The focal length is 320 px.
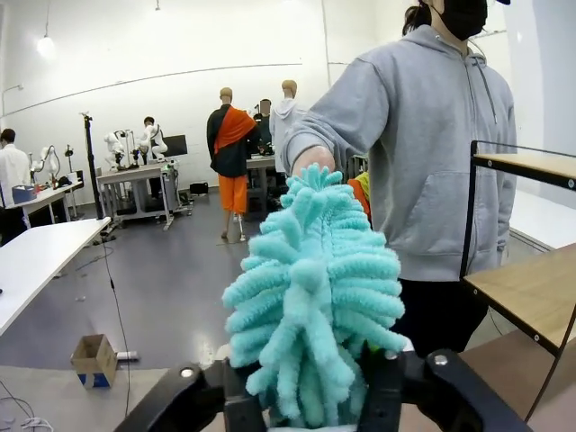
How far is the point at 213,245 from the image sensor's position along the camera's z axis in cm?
377.1

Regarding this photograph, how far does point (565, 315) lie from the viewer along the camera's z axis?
0.982ft

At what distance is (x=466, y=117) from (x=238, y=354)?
0.693 m

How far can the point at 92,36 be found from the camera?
456.8cm

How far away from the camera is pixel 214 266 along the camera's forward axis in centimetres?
321.7

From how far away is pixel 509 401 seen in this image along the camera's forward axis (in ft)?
1.201

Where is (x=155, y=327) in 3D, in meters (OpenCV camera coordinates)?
(-1.058, 0.718, 2.246)

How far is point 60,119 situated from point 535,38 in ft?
24.295

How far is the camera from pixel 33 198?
109.95 inches

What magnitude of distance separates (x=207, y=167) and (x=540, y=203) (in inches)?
226.54

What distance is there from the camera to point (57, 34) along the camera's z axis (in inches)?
170.50

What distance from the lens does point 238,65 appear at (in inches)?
212.09

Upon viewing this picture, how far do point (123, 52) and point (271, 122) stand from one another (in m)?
3.996

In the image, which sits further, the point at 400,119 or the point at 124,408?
the point at 124,408

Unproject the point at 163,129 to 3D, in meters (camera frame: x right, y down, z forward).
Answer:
(-2.508, -1.976, 5.659)

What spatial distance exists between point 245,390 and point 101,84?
6.853m

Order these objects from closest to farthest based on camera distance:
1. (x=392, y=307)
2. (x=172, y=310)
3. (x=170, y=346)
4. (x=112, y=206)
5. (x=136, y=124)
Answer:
(x=392, y=307) → (x=170, y=346) → (x=172, y=310) → (x=112, y=206) → (x=136, y=124)

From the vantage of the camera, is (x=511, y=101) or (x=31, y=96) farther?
(x=31, y=96)

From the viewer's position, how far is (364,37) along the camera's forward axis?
551.0cm

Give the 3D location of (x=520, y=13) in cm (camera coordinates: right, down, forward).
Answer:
(137.5, -133.0, 129.1)

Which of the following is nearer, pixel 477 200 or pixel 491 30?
pixel 477 200

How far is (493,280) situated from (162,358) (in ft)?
6.722

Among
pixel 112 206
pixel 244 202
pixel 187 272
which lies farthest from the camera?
pixel 112 206
